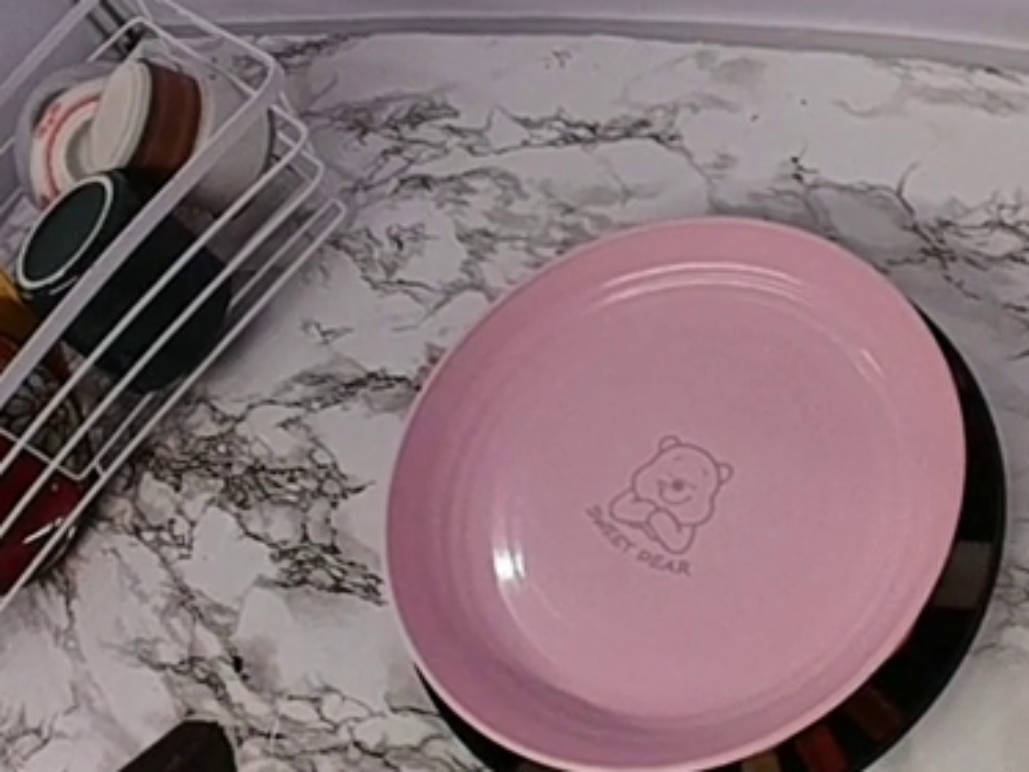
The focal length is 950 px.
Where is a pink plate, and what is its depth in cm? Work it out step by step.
Position in the image: (680, 475)
Edge pixels: (461, 711), (889, 284)
Size in pixels = √((889 − 461)² + (711 − 284)²) = 605 px
True size ≈ 19.5 cm
Depth = focal length × true size ÷ size in pixels = 950 × 19.5 ÷ 605 = 30.6 cm
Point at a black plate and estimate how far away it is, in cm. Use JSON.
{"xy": [873, 709], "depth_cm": 26.4}
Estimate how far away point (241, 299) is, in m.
0.498
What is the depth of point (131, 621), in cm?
40.9
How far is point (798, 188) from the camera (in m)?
0.418
